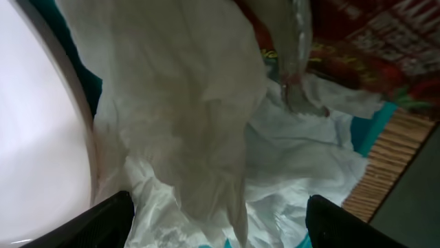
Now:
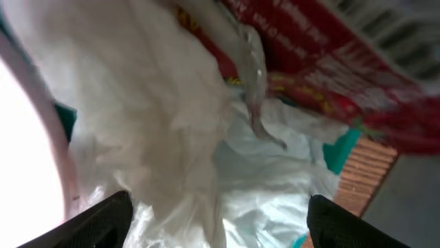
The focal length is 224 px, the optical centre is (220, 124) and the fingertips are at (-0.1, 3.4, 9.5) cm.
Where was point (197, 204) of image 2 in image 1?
[221, 184]
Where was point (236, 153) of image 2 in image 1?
[260, 136]
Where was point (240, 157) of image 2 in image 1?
[264, 140]
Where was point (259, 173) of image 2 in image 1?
[282, 157]
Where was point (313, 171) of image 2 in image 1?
[340, 155]
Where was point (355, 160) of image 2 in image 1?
[380, 146]
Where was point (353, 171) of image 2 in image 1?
[377, 158]
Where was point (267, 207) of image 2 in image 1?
[287, 192]
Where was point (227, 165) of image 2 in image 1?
[253, 146]
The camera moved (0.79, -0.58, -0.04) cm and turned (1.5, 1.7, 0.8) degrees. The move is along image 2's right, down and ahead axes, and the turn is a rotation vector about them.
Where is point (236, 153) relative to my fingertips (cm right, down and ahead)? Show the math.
Match in image 1: (260, 136)
Lens distortion: small
With the camera's turn undone = (260, 136) rotated by (-1.5, -1.7, -0.8) degrees = (253, 141)
Disparity in x = 253 - 236 = 17 px
Pixels from centre = 253 - 220 = 33 px
Depth = (focal length * move right - pixels from centre * move ahead) / disparity = (224 * 0.79 - 33 * (-0.04)) / 17 = (176.96 - (-1.32)) / 17 = 178.28 / 17 = 10.5 cm
Right of the camera = (x - centre x) * depth / focal length = (236 - 220) * 10.5 / 224 = 0.8 cm
Down from the camera = (y - centre y) * depth / focal length = (153 - 124) * 10.5 / 224 = 1.4 cm
From the fingertips = (right, down, depth) - fingertips = (0.8, 1.4, 10.5) - (-0.1, 3.4, 9.5) = (0.9, -2.0, 1.0) cm
Would the fingertips close on that exact spot? no
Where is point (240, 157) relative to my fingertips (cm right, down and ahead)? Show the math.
Match in image 1: (264, 140)
Lens distortion: small
With the camera's turn undone = (264, 140) rotated by (-1.5, -1.7, -0.8) degrees = (257, 145)
Disparity in x = 257 - 240 = 17 px
Pixels from centre = 257 - 220 = 37 px
Depth = (focal length * move right - pixels from centre * move ahead) / disparity = (224 * 0.79 - 37 * (-0.04)) / 17 = (176.96 - (-1.48)) / 17 = 178.44 / 17 = 10.5 cm
Right of the camera = (x - centre x) * depth / focal length = (240 - 220) * 10.5 / 224 = 0.9 cm
Down from the camera = (y - centre y) * depth / focal length = (157 - 124) * 10.5 / 224 = 1.5 cm
From the fingertips = (right, down, depth) - fingertips = (0.9, 1.5, 10.5) - (-0.1, 3.4, 9.5) = (1.0, -1.9, 1.0) cm
Would the fingertips close on that exact spot? no
